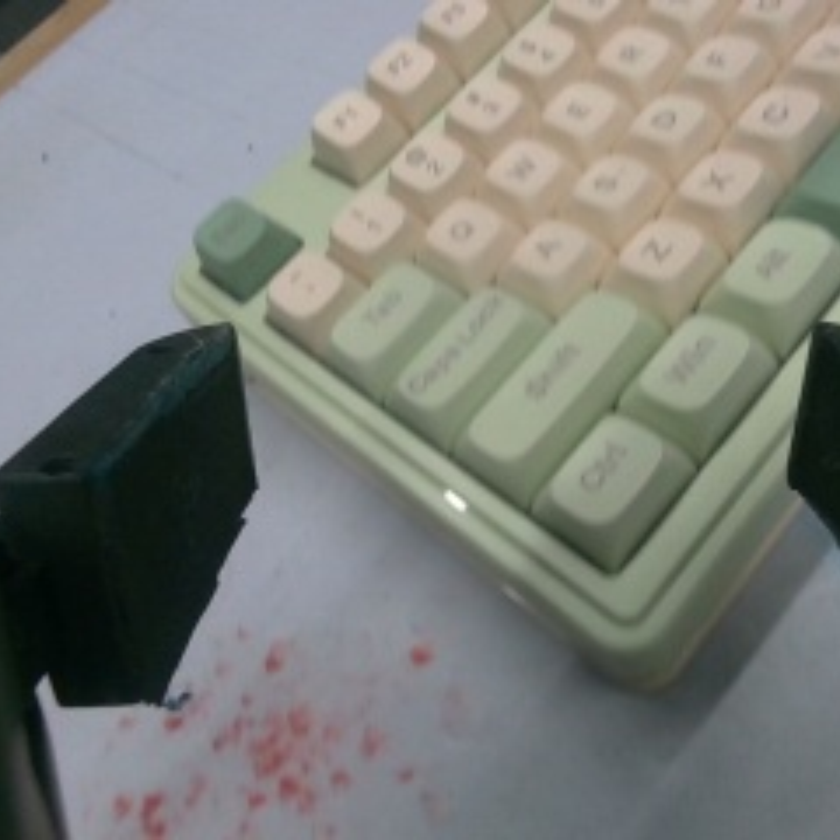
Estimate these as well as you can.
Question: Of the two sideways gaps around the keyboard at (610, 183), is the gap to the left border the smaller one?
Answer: No

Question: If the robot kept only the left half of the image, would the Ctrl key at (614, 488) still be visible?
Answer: No

